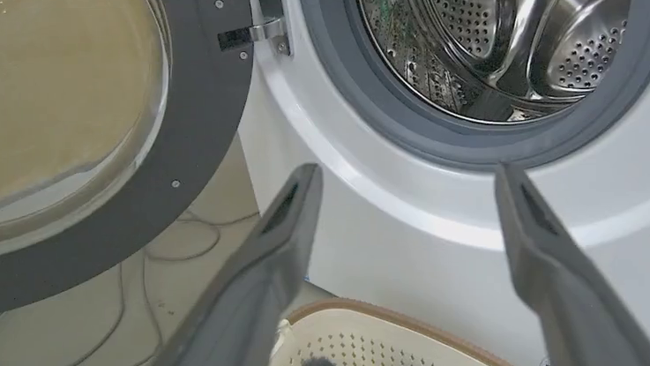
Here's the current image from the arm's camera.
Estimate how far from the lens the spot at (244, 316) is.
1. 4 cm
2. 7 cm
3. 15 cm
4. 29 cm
2

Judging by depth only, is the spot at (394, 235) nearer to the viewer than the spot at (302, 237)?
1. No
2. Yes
1

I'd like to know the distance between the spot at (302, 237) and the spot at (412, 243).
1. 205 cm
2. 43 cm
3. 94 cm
2

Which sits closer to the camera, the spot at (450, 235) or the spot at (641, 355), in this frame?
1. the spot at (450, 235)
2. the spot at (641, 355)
2

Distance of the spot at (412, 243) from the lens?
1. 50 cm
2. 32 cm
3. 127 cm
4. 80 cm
1

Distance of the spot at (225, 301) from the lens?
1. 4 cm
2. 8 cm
2

